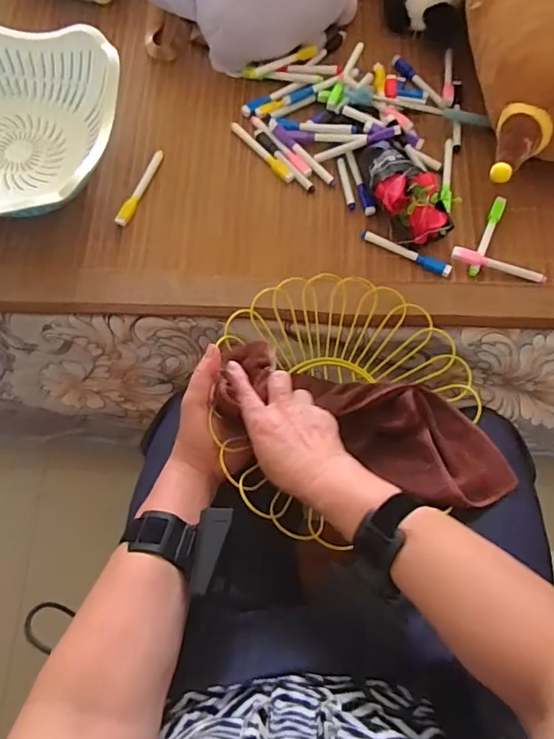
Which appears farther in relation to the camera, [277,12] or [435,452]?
[277,12]

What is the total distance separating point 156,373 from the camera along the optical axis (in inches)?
25.34

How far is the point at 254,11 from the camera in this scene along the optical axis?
2.056ft

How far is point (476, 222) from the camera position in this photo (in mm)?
618

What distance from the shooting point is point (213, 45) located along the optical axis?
0.651 m

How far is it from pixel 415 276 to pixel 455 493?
25.7cm

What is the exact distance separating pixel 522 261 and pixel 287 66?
0.402 metres

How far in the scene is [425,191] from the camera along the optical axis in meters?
0.570

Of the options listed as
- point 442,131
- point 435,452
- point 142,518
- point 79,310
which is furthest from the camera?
point 442,131

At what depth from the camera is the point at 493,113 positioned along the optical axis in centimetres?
59.7

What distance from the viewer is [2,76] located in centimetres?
64.1

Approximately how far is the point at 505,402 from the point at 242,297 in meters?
0.373

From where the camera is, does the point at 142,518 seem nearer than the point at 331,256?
Yes

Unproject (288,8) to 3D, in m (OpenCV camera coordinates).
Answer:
(0.015, -0.455, 0.633)

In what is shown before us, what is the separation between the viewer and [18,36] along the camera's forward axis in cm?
62.1

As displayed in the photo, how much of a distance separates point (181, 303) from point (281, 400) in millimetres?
184

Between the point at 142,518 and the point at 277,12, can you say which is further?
the point at 277,12

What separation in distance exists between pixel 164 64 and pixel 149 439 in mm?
512

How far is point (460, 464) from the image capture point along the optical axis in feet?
1.678

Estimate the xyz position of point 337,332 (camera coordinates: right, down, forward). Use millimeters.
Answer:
(71, -44, 592)

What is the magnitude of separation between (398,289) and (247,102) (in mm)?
324

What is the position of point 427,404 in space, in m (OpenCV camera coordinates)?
(0.163, 0.038, 0.548)

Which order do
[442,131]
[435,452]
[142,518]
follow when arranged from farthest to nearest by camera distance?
[442,131] > [435,452] > [142,518]
